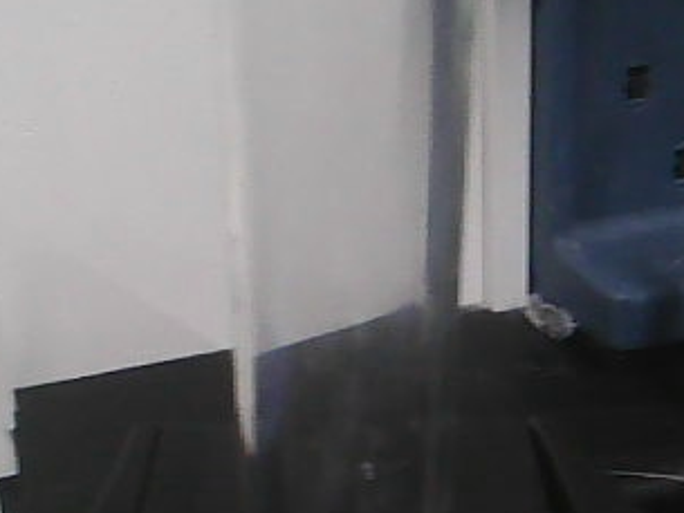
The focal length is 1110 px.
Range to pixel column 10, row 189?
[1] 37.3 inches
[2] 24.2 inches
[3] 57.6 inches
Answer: 2
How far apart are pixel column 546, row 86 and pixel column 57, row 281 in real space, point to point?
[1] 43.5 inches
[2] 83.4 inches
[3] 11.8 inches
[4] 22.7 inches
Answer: 3
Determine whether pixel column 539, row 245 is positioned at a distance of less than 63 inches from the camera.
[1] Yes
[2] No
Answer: 1
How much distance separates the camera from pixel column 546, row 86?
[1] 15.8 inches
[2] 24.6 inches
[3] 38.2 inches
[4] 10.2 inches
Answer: 2
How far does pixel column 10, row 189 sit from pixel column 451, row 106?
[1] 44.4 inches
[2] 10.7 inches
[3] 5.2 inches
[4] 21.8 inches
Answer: 4
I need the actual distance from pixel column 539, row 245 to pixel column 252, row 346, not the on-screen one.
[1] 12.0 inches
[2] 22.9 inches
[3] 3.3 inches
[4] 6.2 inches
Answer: 2
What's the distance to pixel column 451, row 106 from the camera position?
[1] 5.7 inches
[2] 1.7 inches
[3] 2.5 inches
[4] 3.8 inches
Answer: 4
